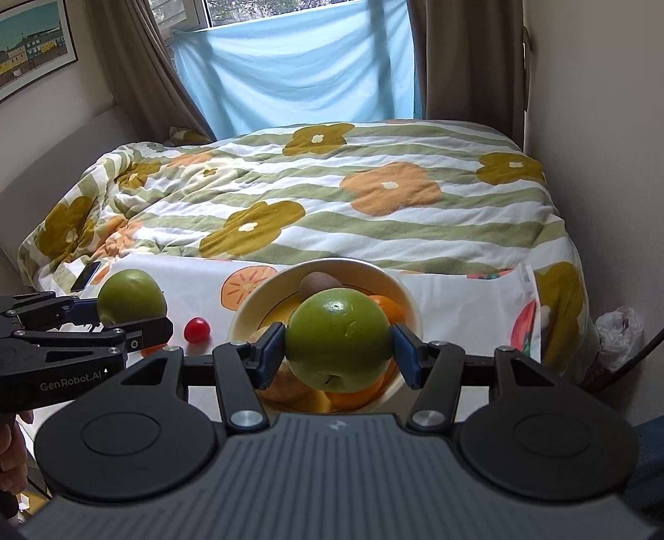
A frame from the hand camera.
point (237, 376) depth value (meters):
0.08
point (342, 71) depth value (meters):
1.35
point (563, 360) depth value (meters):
0.45
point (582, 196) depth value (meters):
0.73
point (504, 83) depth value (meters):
1.07
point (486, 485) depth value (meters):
0.04
